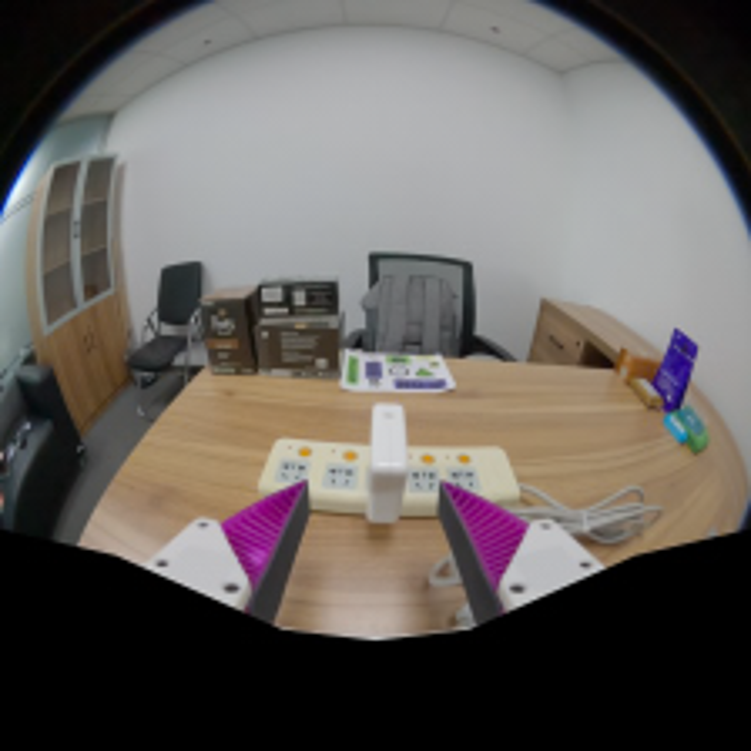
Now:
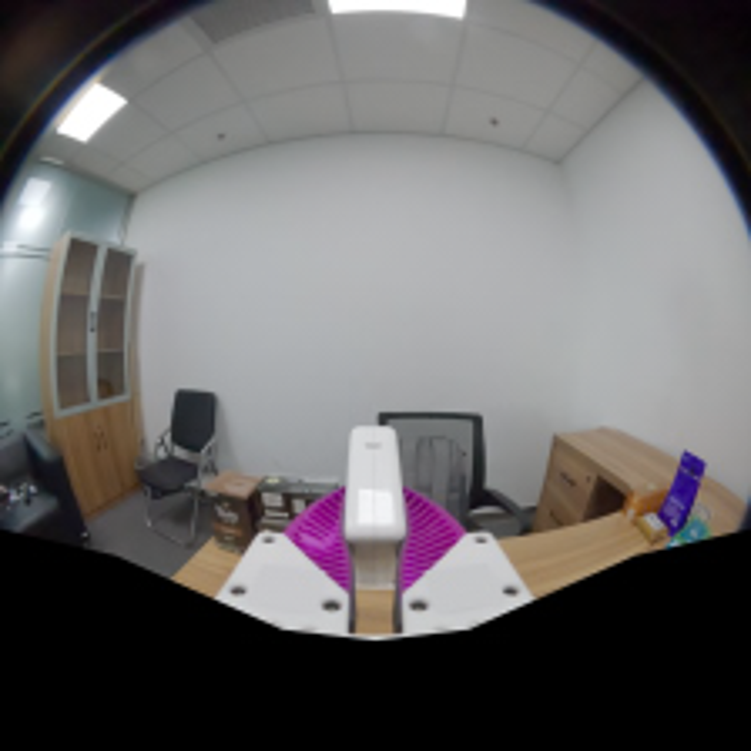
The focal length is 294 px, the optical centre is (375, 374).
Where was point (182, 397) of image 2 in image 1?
[168, 273]
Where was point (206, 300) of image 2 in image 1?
[190, 175]
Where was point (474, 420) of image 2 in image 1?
[464, 266]
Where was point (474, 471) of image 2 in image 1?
[464, 313]
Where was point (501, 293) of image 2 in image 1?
[494, 161]
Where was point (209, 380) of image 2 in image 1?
[194, 251]
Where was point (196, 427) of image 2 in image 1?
[182, 299]
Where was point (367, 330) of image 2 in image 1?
[356, 184]
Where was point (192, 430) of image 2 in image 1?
[179, 303]
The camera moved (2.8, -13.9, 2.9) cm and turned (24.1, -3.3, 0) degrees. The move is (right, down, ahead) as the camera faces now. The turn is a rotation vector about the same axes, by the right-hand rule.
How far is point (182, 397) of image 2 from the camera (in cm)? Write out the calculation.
Match in image 1: (168, 273)
Lens distortion: too large to triangulate
Estimated depth ≈ 157.7 cm
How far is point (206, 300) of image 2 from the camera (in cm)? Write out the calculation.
Match in image 1: (190, 175)
Lens distortion: too large to triangulate
Estimated depth ≈ 159.2 cm
